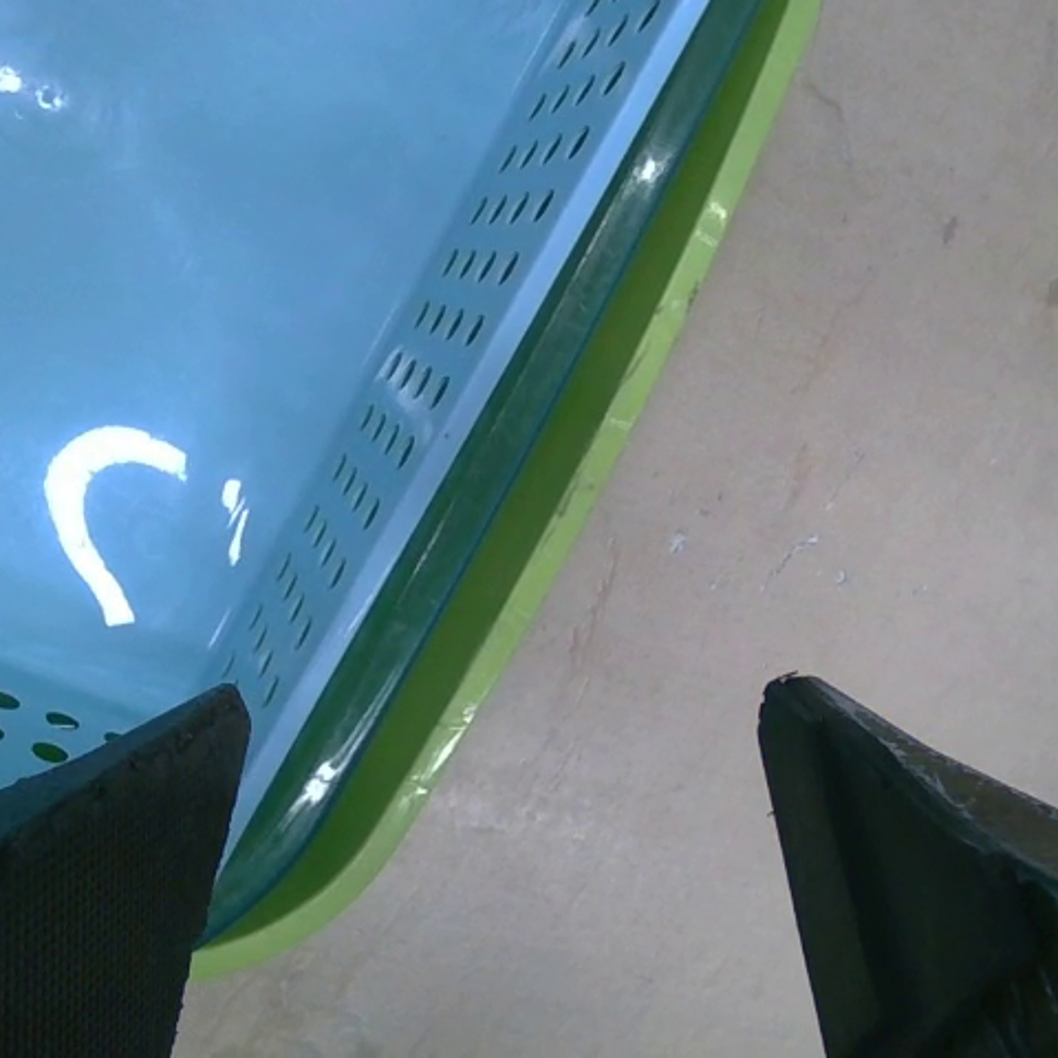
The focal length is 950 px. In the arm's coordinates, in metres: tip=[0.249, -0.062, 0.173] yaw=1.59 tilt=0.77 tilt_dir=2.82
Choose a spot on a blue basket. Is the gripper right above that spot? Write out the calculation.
Blue basket: at (91, 274)
Going straight down, the gripper lands at: (424, 601)
Error right in the picture ≈ -0.079 m
Error up in the picture ≈ 0.084 m
Picture right, in the arm's axes = (cos(yaw), sin(yaw)) = (cos(1.59), sin(1.59)) = (-0.019, 1.000)
Picture up, in the arm's axes = (-sin(yaw), cos(yaw)) = (-1.000, -0.019)
Move = error right * picture right + error up * picture up = -0.079 * (-0.019, 1.000) + 0.084 * (-1.000, -0.019) = (-0.082, -0.081) m
New position = tip + move = (0.249, -0.062) + (-0.082, -0.081) = (0.167, -0.143) m
Length of the move = sqrt((-0.082)^2 + (-0.081)^2) = 0.115 m
Lined up (within 0.02 m)? 0.115 >= 0.02, so no
